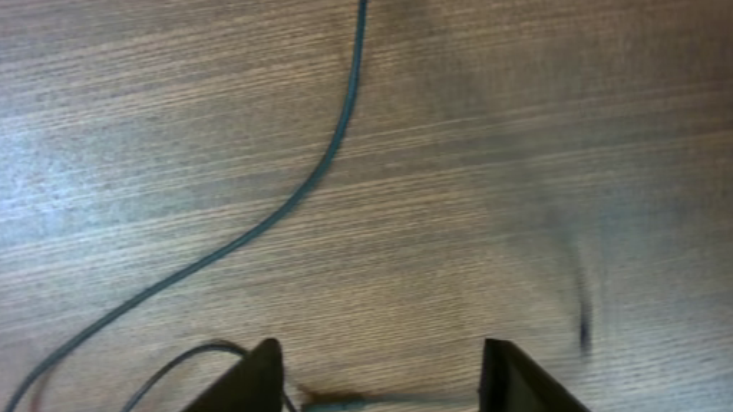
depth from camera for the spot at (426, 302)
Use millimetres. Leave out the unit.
255
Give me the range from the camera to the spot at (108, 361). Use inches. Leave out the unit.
10.2
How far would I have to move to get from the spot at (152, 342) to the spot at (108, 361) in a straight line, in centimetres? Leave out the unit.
2.6
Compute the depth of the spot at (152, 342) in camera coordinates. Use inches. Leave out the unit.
10.2
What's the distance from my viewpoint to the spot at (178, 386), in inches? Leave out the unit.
10.3
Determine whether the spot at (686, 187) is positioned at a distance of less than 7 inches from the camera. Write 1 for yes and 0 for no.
0
